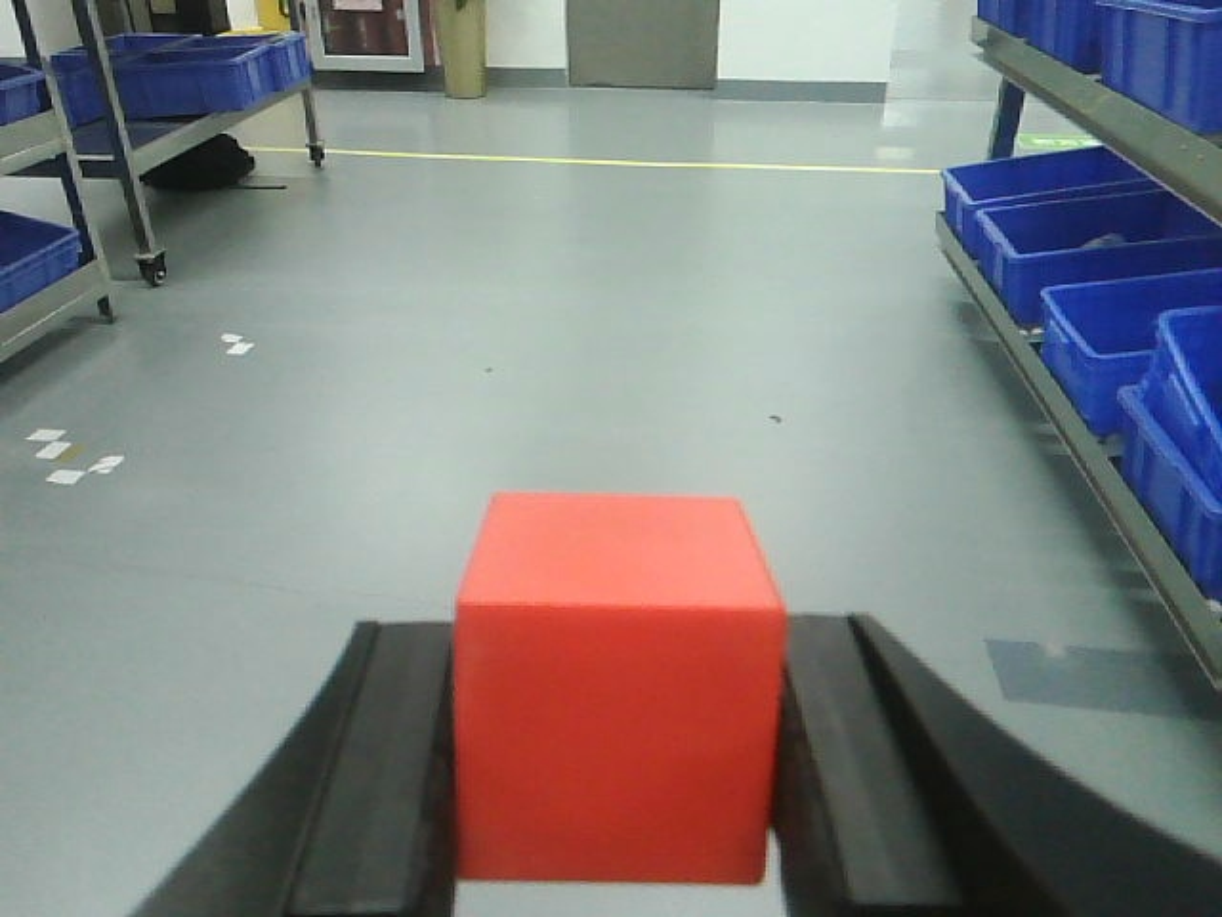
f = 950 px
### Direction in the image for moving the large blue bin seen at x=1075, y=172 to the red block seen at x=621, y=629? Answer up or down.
down

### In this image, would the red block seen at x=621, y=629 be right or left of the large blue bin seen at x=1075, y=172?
left

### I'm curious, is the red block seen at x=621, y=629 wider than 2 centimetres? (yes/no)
yes

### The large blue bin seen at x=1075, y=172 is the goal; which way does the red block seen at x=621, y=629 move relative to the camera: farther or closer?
farther

